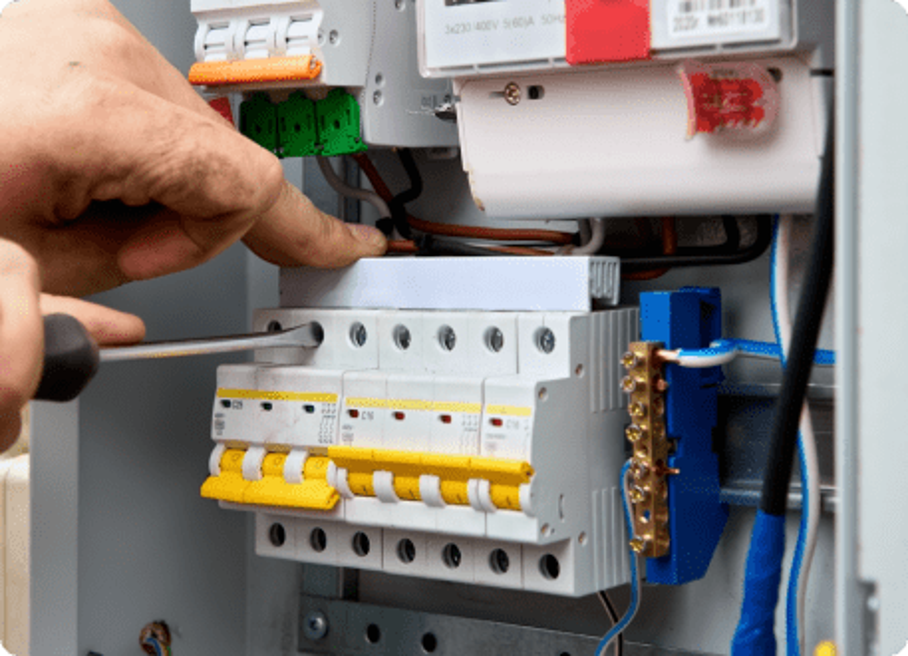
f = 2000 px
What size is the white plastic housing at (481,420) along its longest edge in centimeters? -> 13.1
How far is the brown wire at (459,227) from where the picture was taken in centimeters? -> 72.3
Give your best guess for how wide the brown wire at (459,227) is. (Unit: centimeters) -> 0.4
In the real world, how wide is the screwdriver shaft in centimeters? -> 0.5
